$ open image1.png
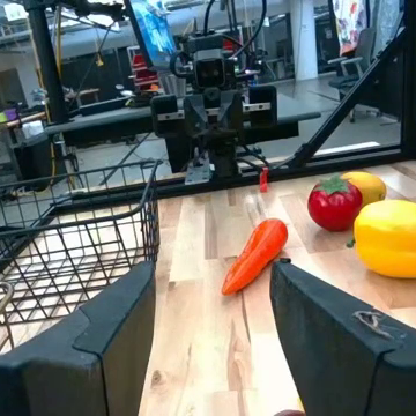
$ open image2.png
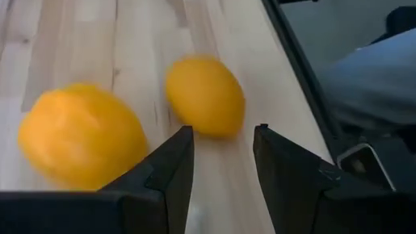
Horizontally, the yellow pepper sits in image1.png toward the right.
